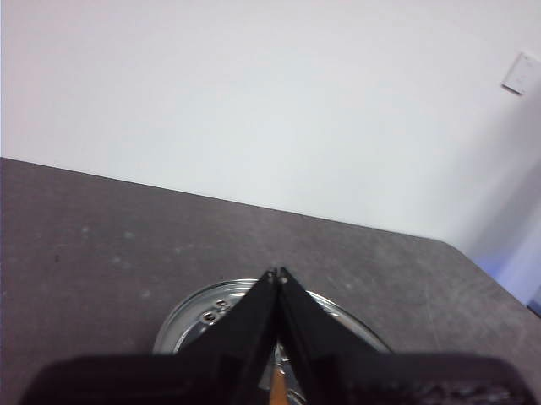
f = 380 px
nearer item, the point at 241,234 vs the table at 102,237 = table at 102,237
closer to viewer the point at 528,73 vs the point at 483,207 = point at 528,73
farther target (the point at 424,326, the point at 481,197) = point at 481,197
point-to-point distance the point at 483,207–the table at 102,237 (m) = 1.136
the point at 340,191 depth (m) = 1.006
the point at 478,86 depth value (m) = 0.954
